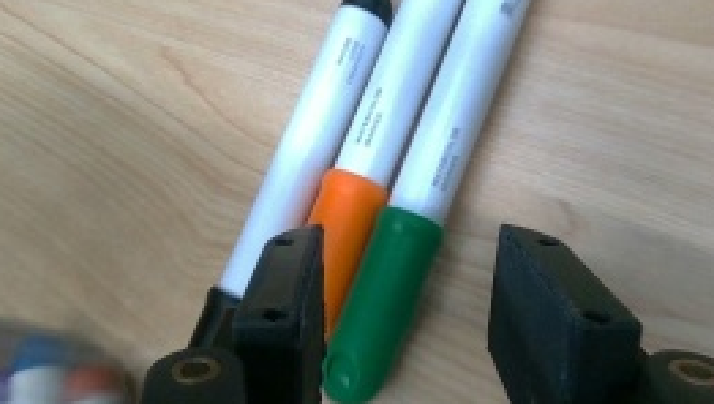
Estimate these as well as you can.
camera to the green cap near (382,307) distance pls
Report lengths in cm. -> The green cap near (382,307) has a depth from the camera of 13.4 cm.
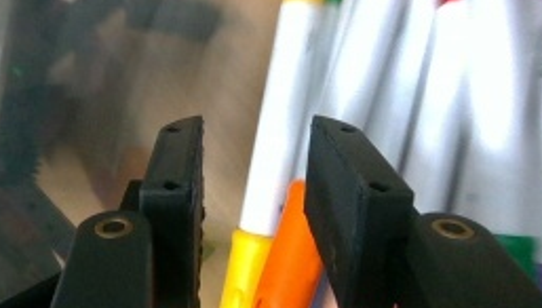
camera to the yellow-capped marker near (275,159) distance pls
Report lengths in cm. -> The yellow-capped marker near (275,159) has a depth from the camera of 15.8 cm.
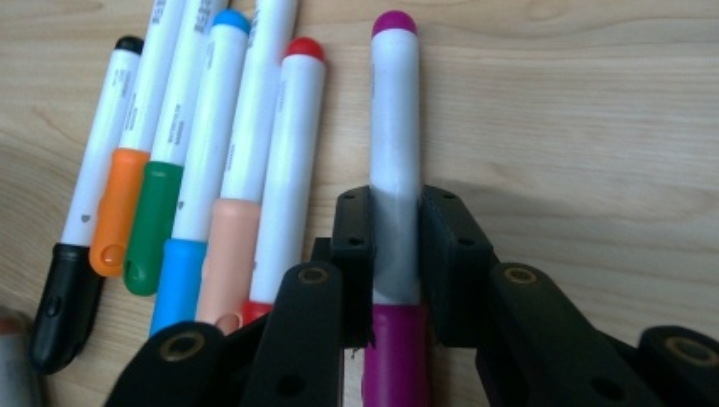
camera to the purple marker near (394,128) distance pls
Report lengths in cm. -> The purple marker near (394,128) has a depth from the camera of 9.6 cm.
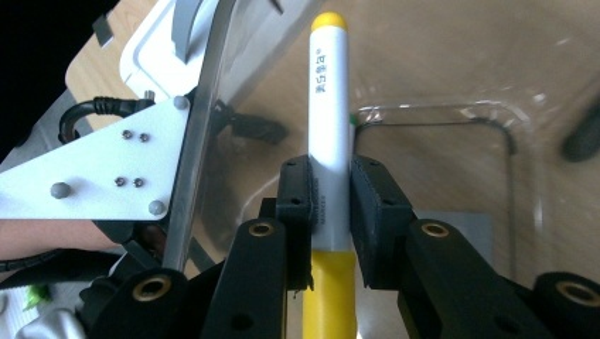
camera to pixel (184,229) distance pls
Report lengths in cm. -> Pixel (184,229) has a depth from the camera of 10.1 cm.
